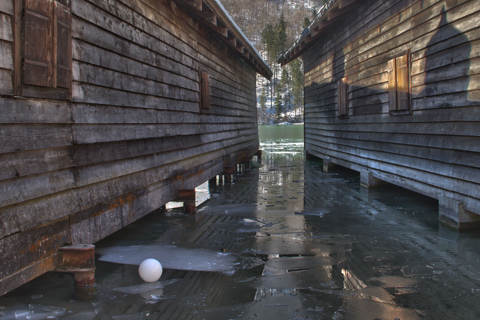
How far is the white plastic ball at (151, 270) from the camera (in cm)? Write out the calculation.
Edge pixels: (150, 258), (150, 282)
Actual span ≈ 24.6 cm
Span in the image = 282 - 258 = 24 px
Focal length ≈ 360 px
Distance from the camera = focal length · actual span / span in the image = 360 · 24.6 / 24 = 369.0 cm
